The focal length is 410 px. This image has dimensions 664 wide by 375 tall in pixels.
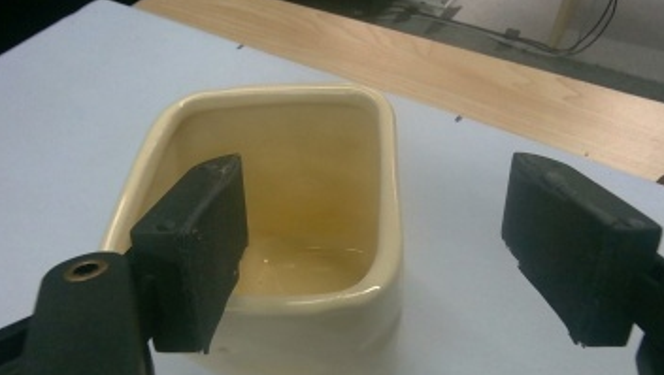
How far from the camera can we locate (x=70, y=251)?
0.814 ft

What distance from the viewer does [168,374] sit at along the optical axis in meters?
0.198

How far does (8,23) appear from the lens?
63.5 cm

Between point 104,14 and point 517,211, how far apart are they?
0.457 meters

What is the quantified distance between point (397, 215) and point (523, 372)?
0.409 ft

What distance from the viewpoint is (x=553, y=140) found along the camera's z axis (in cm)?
28.3

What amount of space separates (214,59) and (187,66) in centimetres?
2.3

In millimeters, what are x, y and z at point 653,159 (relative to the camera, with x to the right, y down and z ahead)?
(215, -19, 264)

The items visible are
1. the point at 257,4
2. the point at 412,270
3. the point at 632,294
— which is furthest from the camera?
the point at 257,4

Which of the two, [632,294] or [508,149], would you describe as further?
[508,149]

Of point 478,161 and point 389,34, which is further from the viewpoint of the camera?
point 389,34

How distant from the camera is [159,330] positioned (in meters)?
0.073

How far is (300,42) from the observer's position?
38.7 cm

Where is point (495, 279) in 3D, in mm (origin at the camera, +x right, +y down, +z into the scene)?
(84, 47, 207)

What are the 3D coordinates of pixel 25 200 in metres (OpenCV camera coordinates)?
(-0.203, 0.009, 0.278)

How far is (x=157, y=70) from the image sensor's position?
13.76 inches

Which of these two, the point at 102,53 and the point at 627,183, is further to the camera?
the point at 102,53

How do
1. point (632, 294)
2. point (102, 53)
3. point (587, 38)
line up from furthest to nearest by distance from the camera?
point (587, 38) > point (102, 53) > point (632, 294)

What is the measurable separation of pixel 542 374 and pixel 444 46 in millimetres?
278

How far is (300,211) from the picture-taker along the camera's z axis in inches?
7.74

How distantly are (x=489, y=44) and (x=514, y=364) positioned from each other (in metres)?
1.436

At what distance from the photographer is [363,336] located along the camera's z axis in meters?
0.116

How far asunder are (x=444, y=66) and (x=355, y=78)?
0.076m
